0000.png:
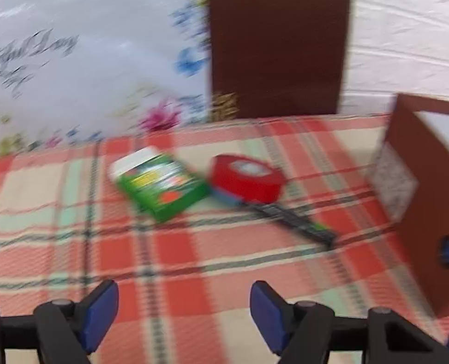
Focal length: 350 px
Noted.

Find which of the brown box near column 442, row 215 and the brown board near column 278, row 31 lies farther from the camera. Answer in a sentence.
Of the brown box near column 442, row 215 and the brown board near column 278, row 31, the one sitting further away is the brown board.
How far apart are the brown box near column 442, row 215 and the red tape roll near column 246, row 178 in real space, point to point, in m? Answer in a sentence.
A straight line from the brown box near column 442, row 215 to the red tape roll near column 246, row 178 would be 0.159 m long.
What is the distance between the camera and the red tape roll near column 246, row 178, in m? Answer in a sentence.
Judging by eye, the red tape roll near column 246, row 178 is 0.278 m from the camera.
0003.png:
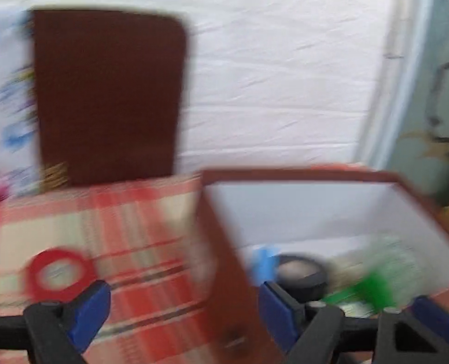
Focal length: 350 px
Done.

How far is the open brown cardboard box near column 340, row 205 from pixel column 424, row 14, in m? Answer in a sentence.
The open brown cardboard box near column 340, row 205 and pixel column 424, row 14 are 0.506 m apart.
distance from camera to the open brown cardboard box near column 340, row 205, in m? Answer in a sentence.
In camera coordinates, the open brown cardboard box near column 340, row 205 has a depth of 0.386 m.
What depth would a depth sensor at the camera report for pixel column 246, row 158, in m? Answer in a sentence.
Pixel column 246, row 158 lies at roughly 0.578 m from the camera.
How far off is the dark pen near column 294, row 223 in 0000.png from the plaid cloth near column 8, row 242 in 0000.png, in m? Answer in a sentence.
Going straight from the plaid cloth near column 8, row 242 in 0000.png to the dark pen near column 294, row 223 in 0000.png covers 0.238 m.
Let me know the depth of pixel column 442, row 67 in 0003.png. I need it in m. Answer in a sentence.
Pixel column 442, row 67 in 0003.png appears at a camera distance of 0.751 m.
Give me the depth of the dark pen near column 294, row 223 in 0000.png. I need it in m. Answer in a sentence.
The camera is separated from the dark pen near column 294, row 223 in 0000.png by 0.277 m.
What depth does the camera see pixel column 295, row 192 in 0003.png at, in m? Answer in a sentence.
The camera is separated from pixel column 295, row 192 in 0003.png by 0.350 m.
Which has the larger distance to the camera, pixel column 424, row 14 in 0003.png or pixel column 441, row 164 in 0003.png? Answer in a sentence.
Between pixel column 424, row 14 in 0003.png and pixel column 441, row 164 in 0003.png, the object deeper in the scene is pixel column 441, row 164 in 0003.png.
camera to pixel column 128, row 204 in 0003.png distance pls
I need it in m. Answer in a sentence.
From where the picture was taken, pixel column 128, row 204 in 0003.png is about 0.391 m away.
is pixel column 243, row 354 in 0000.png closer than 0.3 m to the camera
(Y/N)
Y
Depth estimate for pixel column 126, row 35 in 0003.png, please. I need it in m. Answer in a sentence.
The range from the camera to pixel column 126, row 35 in 0003.png is 0.362 m.
